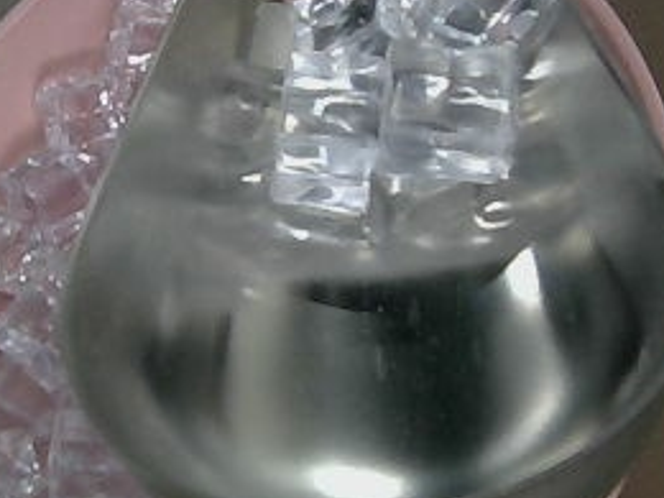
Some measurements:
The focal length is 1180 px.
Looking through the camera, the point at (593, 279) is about 17.4 centimetres away.
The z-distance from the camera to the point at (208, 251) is 18.5 centimetres.
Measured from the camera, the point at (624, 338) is 16.8 centimetres away.
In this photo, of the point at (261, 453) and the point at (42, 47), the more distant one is the point at (42, 47).
